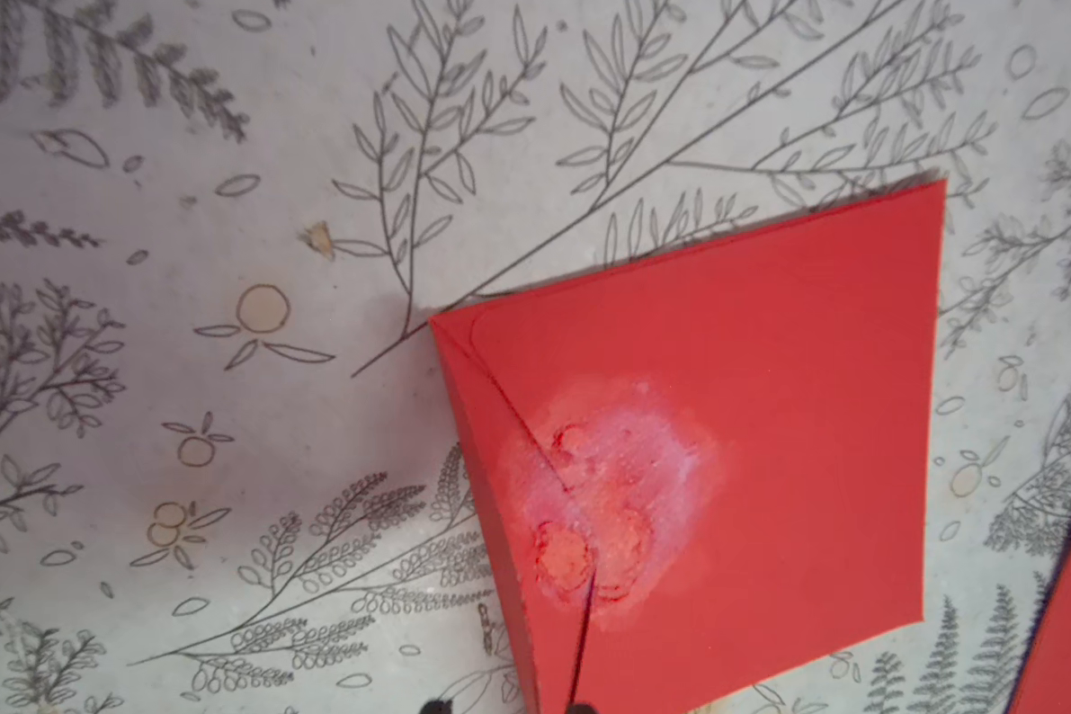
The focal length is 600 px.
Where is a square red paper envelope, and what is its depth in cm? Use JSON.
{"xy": [693, 397], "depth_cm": 12.4}
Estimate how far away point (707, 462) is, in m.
0.130
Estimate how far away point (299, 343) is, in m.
0.104
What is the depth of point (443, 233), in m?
0.104
